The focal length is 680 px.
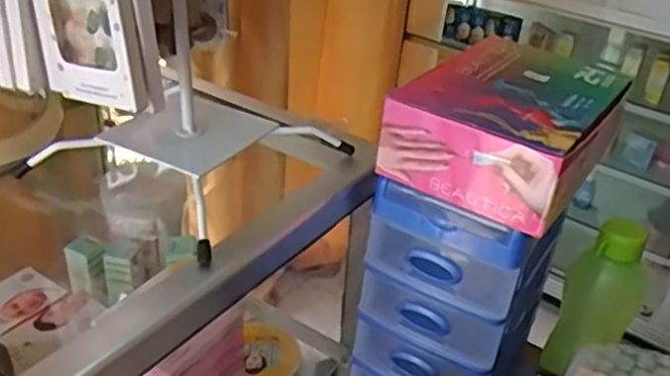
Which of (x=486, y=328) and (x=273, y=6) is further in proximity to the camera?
(x=273, y=6)

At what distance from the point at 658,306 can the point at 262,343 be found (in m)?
1.418

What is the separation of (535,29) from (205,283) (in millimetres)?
1517

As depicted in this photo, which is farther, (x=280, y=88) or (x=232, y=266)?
(x=280, y=88)

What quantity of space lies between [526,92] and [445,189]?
11.0cm

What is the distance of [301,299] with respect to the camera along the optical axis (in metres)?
1.972

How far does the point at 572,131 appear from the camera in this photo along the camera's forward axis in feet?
1.605

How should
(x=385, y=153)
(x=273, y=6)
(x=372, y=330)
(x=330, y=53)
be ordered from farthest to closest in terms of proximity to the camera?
(x=330, y=53) → (x=273, y=6) → (x=372, y=330) → (x=385, y=153)

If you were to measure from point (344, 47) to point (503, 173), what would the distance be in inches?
48.76

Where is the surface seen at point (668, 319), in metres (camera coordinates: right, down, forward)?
(0.831, 0.327, 1.695)

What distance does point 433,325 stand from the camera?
1.905ft

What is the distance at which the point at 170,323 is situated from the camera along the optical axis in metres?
0.427

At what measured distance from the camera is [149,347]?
41.6 centimetres

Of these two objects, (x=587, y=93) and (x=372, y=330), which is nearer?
(x=587, y=93)

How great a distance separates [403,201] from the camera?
1.815 feet

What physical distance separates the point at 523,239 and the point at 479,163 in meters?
0.073

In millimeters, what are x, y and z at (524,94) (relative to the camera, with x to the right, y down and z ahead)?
(151, -74, 540)

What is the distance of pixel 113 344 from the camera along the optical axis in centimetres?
40.3

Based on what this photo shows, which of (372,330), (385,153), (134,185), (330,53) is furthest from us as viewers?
(330,53)

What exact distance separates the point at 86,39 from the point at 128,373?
0.694 feet

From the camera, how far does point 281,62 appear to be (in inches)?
57.53

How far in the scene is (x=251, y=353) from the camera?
2.020 ft

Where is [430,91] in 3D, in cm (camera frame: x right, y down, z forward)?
(7.6, -7.6, 53.7)
